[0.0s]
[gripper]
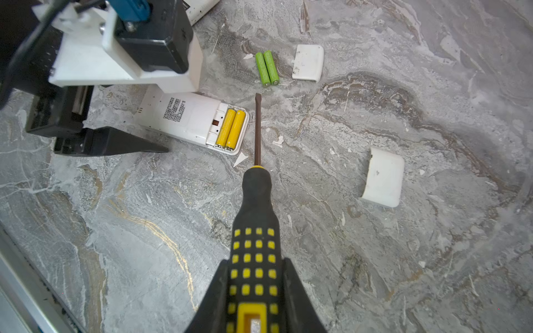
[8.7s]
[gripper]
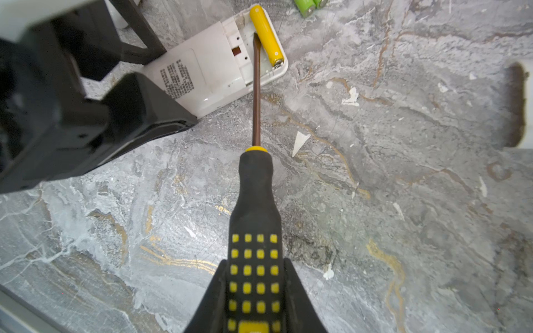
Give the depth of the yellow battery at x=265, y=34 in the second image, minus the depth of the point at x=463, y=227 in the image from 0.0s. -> -5.1 centimetres.
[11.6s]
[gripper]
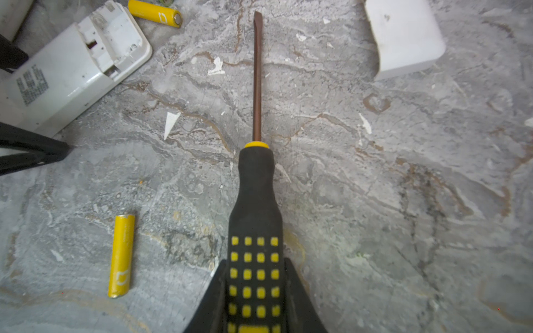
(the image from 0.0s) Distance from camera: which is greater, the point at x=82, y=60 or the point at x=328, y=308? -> The point at x=328, y=308.
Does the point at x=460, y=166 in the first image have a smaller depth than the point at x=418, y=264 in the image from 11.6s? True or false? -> False.
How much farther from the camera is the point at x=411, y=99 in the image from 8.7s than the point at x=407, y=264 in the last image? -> 4.0 centimetres.
